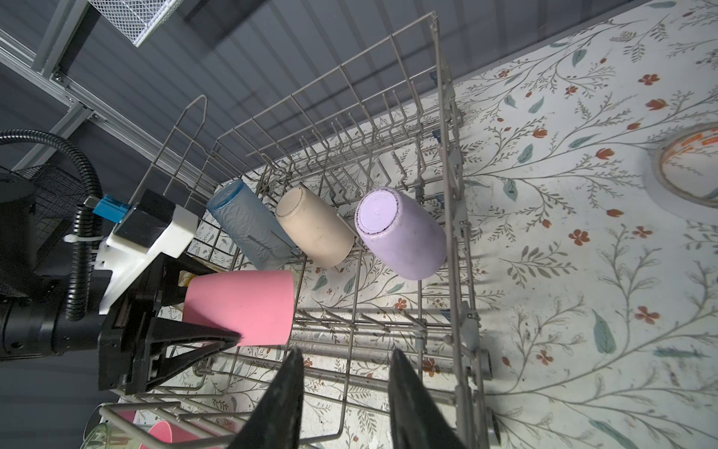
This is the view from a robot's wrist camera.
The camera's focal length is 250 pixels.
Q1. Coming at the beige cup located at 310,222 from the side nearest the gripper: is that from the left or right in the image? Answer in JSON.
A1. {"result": "right"}

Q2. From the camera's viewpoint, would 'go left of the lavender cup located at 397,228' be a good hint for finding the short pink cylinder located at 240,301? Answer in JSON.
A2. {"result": "yes"}

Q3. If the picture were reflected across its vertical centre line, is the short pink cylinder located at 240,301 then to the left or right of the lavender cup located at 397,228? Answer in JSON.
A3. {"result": "right"}

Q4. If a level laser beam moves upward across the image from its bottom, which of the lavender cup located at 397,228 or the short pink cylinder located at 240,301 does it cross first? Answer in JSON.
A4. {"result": "the short pink cylinder"}

